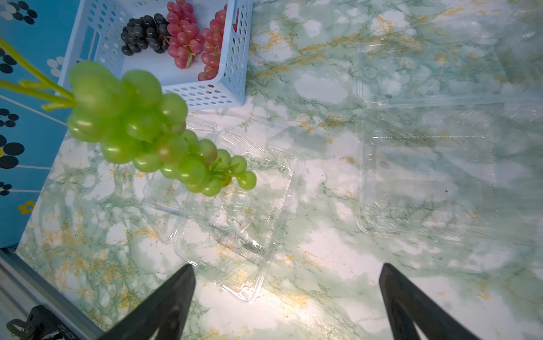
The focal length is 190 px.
end effector tip to the pale blue hole-dotted basket at (206, 91) distance: 26 centimeters
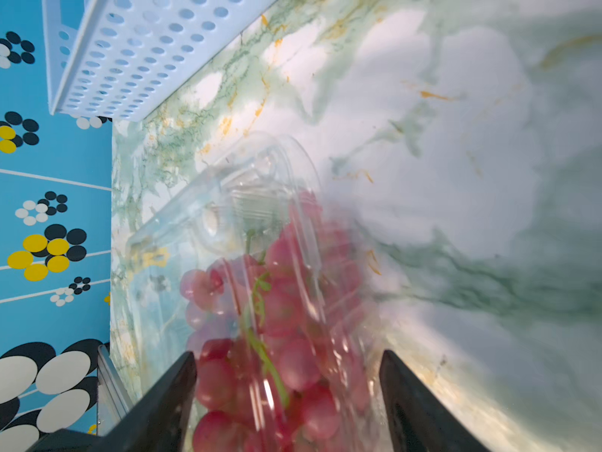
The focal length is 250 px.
end effector tip to the pale blue perforated basket at (139, 58) distance: 22 centimeters
